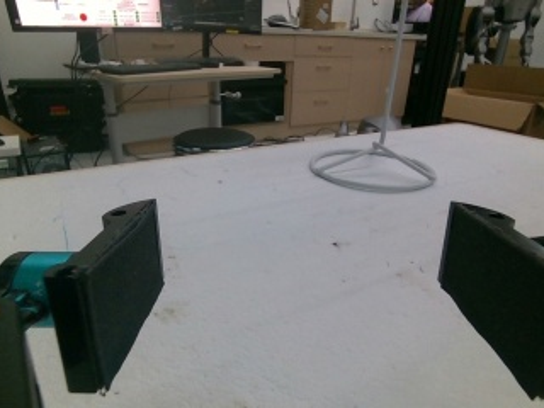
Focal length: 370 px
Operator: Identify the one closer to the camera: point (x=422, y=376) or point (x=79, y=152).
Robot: point (x=422, y=376)
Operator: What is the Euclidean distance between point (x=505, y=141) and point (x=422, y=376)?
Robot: It comes to 56.5 centimeters.
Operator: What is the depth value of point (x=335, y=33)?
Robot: Roughly 250.2 centimeters from the viewpoint.
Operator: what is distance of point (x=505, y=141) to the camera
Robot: It's 60.1 centimeters away.
